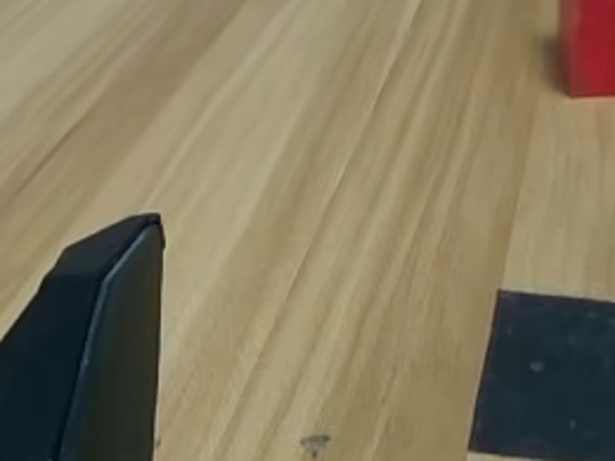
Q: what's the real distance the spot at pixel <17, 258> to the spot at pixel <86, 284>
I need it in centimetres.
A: 20.1 centimetres
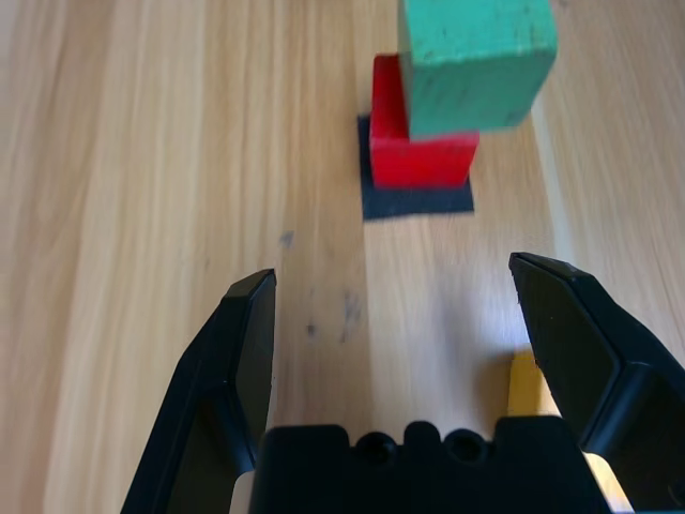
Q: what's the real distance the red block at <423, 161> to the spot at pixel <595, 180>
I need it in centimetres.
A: 8.0 centimetres
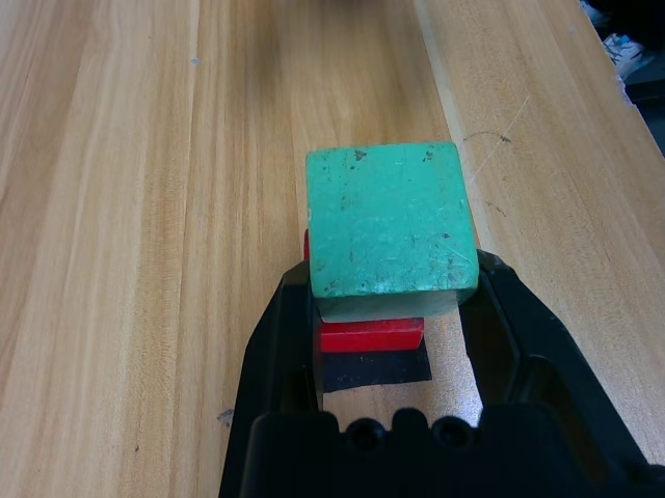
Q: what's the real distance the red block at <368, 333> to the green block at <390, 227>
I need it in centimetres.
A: 5.0 centimetres
